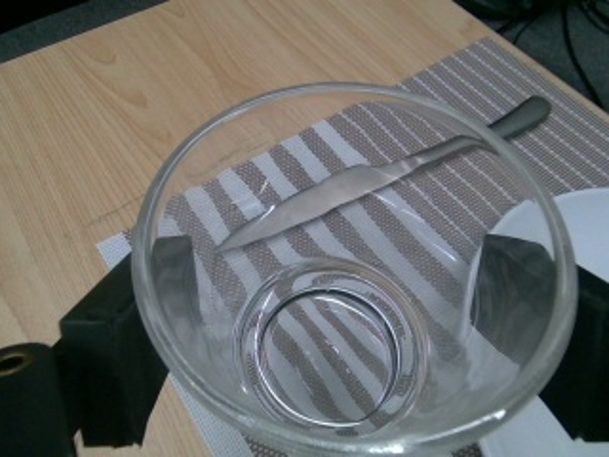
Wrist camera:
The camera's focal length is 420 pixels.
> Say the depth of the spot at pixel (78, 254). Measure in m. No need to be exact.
About 0.21 m.
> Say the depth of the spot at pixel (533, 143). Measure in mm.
Around 257 mm.
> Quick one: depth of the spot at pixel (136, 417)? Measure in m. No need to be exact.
The depth is 0.07 m.
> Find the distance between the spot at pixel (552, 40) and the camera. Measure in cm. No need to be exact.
Somewhere near 128 cm.
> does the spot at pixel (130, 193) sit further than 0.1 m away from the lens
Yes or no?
yes
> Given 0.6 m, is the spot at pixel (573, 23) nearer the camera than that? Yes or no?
no
